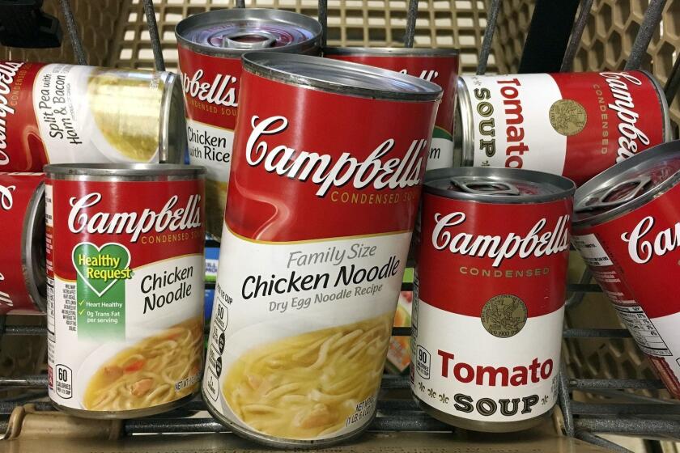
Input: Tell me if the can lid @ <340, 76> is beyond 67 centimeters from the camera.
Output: No
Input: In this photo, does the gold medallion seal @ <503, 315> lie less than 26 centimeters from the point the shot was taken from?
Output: No
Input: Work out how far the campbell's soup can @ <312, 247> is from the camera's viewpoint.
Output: 35.0 centimeters
